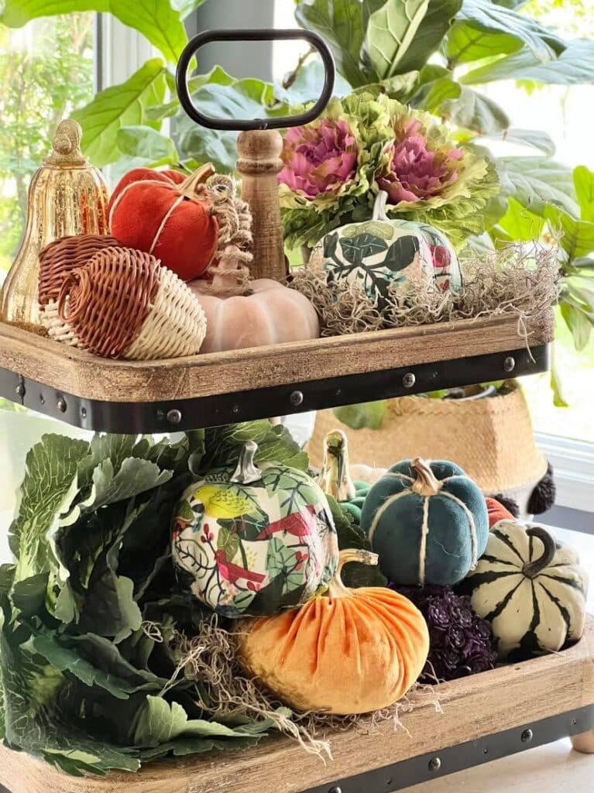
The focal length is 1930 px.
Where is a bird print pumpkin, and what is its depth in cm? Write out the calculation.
Location: (254, 537)
Opposite edges: (173, 531), (336, 544)
Apparent size = √((336 - 173)² + (544 - 531)²) = 164 px
Physical size ≈ 10.6 cm
Depth = focal length · physical size / apparent size = 1930 · 10.6 / 164 = 124.7 cm
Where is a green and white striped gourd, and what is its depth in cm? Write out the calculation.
Location: (529, 590)
Opposite edges: (508, 520), (545, 652)
Apparent size = √((545 - 508)² + (652 - 520)²) = 137 px
Physical size ≈ 9.8 cm
Depth = focal length · physical size / apparent size = 1930 · 9.8 / 137 = 138.1 cm
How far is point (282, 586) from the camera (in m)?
1.241
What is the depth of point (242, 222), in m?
1.240
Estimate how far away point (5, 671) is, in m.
1.241
